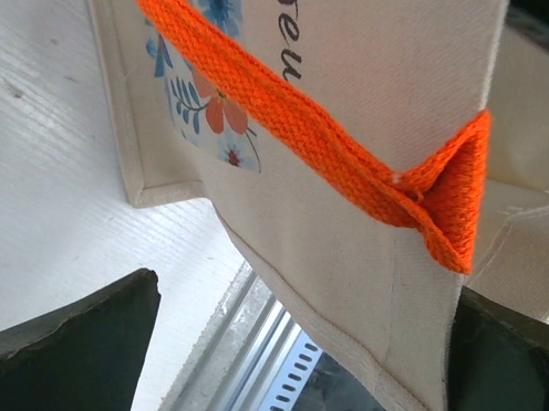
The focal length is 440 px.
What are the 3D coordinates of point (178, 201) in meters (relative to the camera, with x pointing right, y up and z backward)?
(-0.066, 0.003, -0.303)

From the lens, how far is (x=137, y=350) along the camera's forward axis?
13.0 cm

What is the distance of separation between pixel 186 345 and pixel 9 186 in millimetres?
163

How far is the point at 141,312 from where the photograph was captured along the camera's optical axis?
5.26 inches

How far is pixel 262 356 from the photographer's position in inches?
14.48

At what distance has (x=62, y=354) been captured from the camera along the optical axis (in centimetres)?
9.1

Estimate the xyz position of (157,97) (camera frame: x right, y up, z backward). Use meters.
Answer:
(-0.068, 0.063, -0.259)

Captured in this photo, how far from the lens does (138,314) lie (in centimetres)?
13.2

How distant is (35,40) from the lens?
0.798 ft

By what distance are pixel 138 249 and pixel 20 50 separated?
0.438ft

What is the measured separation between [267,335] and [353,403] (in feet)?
0.503

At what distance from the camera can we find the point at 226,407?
0.356m

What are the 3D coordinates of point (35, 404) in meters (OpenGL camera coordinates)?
(-0.045, -0.038, -0.081)

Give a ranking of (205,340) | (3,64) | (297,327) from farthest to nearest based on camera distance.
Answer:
1. (297,327)
2. (205,340)
3. (3,64)

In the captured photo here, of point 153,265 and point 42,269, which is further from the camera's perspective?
point 153,265

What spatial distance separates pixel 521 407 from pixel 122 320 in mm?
98

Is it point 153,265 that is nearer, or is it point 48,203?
point 48,203

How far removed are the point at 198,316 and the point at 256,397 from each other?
0.103 meters

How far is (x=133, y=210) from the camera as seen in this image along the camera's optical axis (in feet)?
0.942

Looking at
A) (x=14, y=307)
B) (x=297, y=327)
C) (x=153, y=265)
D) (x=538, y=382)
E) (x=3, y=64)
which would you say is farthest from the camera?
(x=297, y=327)

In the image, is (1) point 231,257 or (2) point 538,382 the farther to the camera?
(1) point 231,257

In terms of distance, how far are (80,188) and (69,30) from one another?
0.090 meters

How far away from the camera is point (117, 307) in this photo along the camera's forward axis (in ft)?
0.386
